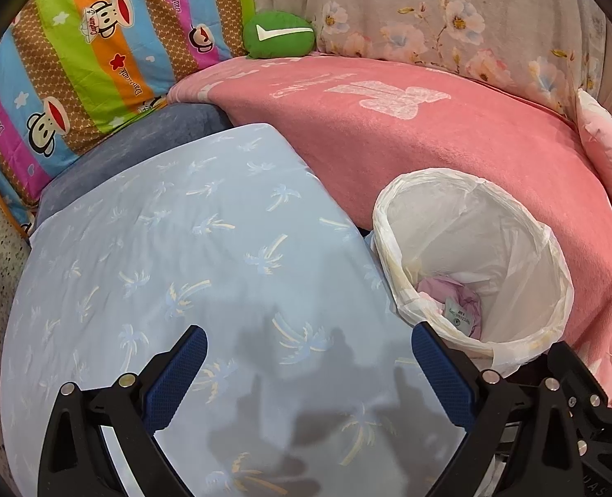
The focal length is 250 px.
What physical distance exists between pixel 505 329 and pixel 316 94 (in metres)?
0.524

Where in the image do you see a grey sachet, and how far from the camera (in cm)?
(458, 313), 33.4 cm

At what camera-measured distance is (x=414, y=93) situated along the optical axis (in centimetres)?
45.3

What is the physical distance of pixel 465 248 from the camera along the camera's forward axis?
344mm

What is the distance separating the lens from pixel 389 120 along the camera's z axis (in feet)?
1.149

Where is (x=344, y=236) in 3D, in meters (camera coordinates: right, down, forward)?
(0.039, -0.012, 0.252)

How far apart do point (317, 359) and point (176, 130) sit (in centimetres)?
73.7

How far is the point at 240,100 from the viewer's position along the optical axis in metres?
0.557

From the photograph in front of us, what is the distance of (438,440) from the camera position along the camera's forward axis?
121 millimetres

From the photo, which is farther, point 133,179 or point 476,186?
point 133,179

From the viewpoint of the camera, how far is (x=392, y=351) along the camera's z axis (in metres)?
0.172

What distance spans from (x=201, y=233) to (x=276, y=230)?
9.0 centimetres

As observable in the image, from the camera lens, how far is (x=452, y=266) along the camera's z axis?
378 mm

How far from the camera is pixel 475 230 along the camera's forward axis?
31.5 centimetres

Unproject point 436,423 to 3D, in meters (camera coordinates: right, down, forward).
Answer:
(0.092, 0.124, 0.130)

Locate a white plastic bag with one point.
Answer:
(477,247)

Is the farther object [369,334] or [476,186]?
[476,186]

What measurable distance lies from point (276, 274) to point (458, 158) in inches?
11.38

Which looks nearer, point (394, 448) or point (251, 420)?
point (394, 448)
